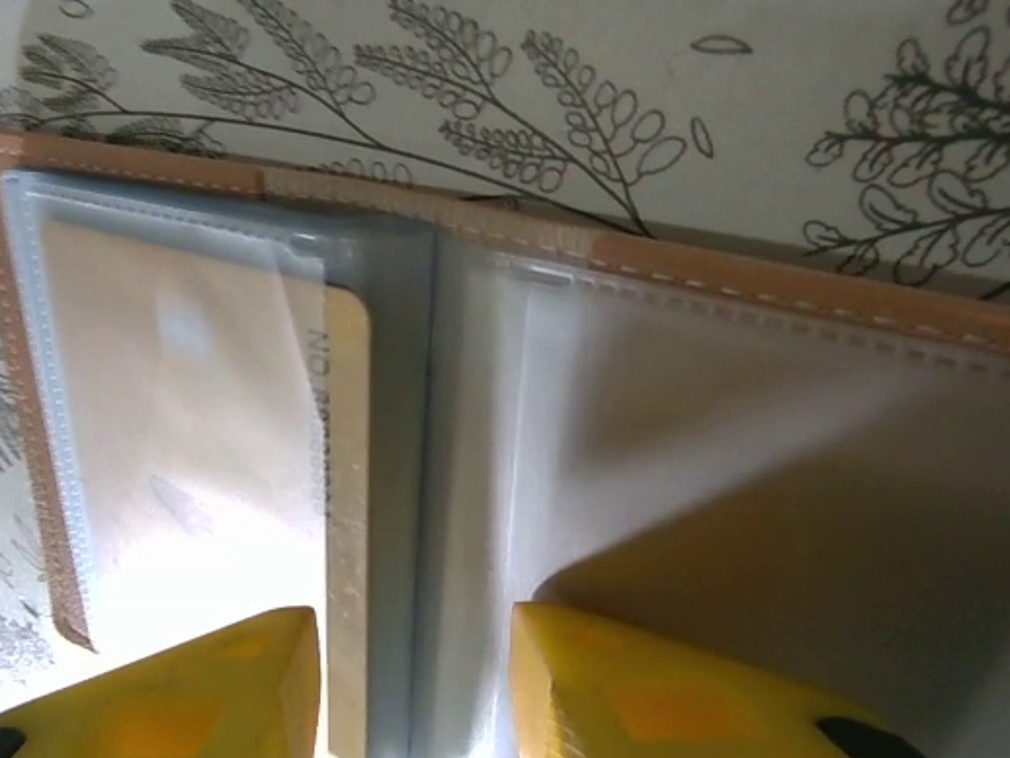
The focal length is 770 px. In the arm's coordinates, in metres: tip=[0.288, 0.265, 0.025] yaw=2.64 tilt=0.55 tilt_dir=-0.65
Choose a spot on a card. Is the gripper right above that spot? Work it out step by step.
Card: pixel (344, 471)
Spot straight below the gripper: (454, 595)
Offset right in the image ≈ -0.008 m
Offset up in the image ≈ 0.022 m
Image right, in the arm's axes = (cos(yaw), sin(yaw)) = (cos(2.64), sin(2.64)) = (-0.877, 0.481)
Image up, in the arm's axes = (-sin(yaw), cos(yaw)) = (-0.481, -0.877)
Move = offset right × image right + offset up × image up = -0.008 × (-0.877, 0.481) + 0.022 × (-0.481, -0.877) = (-0.004, -0.023) m
Target = tip + move = (0.288, 0.265) + (-0.004, -0.023) = (0.284, 0.242) m
Distance to move = √((-0.004)² + (-0.023)²) = 0.023 m
Lined up (within 0.02 m)? 0.023 ≥ 0.02, so no
